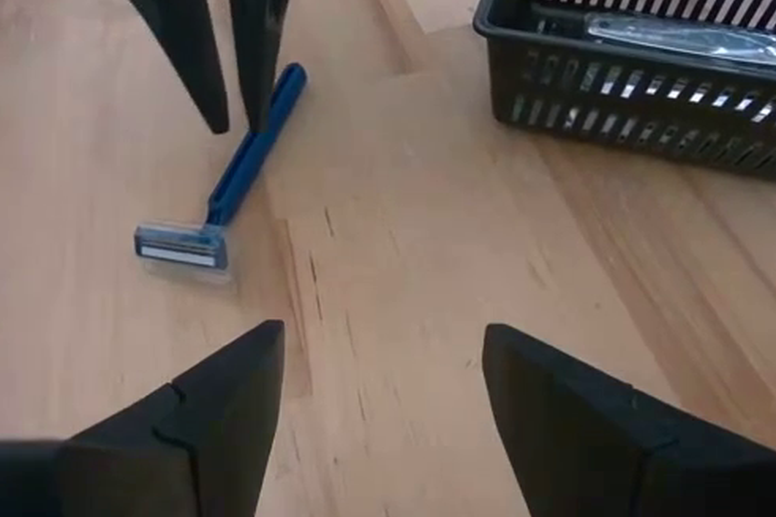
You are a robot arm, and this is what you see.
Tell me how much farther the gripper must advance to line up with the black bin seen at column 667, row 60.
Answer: Around 7.8cm forward.
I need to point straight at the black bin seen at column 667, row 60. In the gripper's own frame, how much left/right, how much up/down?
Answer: The gripper should go 9.2cm to the right and 5.6cm up.
